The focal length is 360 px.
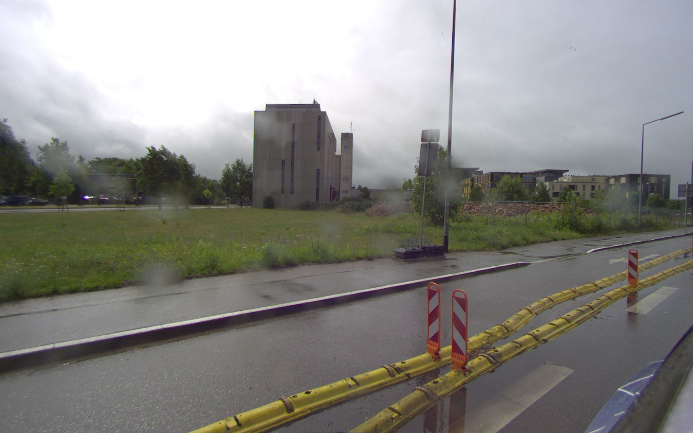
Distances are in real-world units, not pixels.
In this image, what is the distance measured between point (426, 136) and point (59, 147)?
83.4 meters

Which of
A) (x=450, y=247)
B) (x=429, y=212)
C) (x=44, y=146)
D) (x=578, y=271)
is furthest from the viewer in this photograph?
(x=44, y=146)

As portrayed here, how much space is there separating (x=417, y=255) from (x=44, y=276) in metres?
7.93

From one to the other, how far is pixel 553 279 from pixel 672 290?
1960 mm

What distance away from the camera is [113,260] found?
732cm

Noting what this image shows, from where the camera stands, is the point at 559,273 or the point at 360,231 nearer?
the point at 559,273

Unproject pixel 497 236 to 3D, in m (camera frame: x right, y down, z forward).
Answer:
(6.53, 0.95, 14.99)

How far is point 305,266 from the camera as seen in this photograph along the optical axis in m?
8.08

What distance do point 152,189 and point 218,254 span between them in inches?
2194

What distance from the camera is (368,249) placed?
9964 millimetres

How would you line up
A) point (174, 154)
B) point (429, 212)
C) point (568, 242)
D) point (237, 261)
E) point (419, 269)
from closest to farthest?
1. point (237, 261)
2. point (419, 269)
3. point (568, 242)
4. point (429, 212)
5. point (174, 154)

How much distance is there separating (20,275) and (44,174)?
83.7 m

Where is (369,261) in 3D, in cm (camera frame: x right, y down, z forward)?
(69, 120, 901)

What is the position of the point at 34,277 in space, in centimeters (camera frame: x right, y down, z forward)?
(-470, 96, 549)

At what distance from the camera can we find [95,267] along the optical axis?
6.62 meters

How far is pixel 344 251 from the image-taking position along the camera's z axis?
31.8 feet

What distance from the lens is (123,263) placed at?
6943mm

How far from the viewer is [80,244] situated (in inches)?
438

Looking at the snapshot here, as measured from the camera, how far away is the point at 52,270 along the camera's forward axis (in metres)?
5.71

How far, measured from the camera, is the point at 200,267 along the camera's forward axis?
713cm

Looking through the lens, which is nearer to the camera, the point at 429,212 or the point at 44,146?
the point at 429,212

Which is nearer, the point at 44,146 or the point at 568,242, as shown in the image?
the point at 568,242

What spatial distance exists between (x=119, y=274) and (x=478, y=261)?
8.61 m
